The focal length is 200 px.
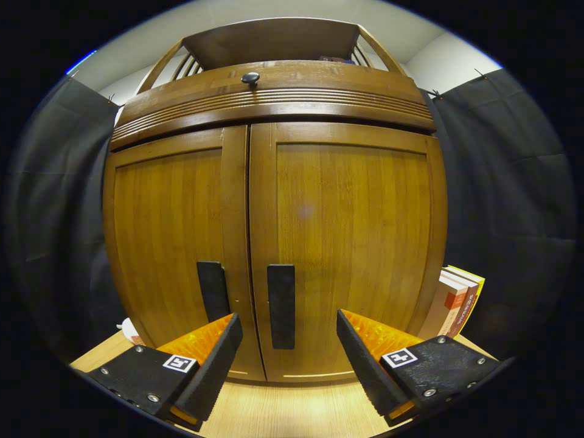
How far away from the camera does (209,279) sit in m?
0.206

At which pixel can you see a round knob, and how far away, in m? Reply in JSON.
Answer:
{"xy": [249, 78], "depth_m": 0.207}

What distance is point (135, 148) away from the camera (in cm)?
21.5

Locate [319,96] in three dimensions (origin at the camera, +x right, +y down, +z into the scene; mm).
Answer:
(40, -194, 220)

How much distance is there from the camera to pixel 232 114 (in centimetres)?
21.8

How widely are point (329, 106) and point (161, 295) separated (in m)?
0.405

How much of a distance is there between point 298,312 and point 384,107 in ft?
1.185

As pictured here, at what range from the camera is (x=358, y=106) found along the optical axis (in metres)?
0.220

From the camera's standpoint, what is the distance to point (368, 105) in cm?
22.2

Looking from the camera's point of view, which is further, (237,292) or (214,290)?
(237,292)

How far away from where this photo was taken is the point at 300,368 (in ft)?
0.846

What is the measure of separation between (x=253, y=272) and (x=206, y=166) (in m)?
0.167

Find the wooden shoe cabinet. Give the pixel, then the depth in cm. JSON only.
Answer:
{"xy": [283, 230], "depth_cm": 23.4}

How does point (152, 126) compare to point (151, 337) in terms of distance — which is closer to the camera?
point (152, 126)

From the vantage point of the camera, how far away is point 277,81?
0.716ft

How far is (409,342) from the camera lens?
0.075 meters

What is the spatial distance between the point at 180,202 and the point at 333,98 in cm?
26.6

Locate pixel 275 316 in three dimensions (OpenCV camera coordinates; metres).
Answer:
(-0.020, 0.144, 0.226)
